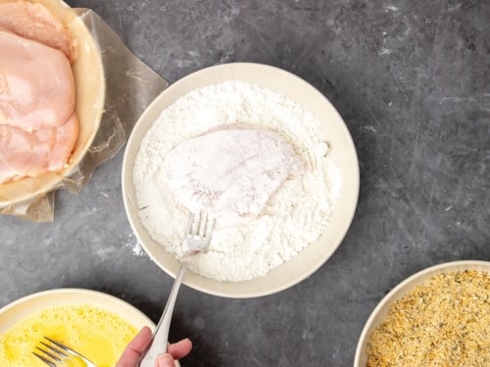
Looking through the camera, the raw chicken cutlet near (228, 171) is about 87.0 centimetres away.
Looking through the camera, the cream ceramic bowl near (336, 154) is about 89.5 centimetres away.
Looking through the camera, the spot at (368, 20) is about 94.0 centimetres away.
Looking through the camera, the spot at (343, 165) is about 89.1 centimetres away.
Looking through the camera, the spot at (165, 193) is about 89.6 centimetres away.
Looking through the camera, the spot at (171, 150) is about 89.5 centimetres away.
